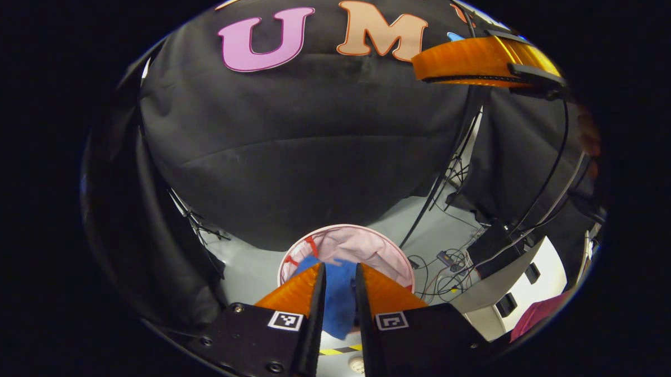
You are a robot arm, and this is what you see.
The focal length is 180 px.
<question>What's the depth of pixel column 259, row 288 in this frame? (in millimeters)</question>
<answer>I'd estimate 821 mm.</answer>
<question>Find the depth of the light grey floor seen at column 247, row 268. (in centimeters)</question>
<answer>It's roughly 89.2 cm from the lens.</answer>
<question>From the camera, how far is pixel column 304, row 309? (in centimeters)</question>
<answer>Depth: 7.6 cm.</answer>
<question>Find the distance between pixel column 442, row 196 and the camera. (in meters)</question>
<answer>Its depth is about 1.074 m.</answer>
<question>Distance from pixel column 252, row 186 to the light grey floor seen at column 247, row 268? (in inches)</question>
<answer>roughly 28.2 in</answer>
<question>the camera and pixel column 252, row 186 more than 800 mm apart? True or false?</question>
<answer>False.</answer>
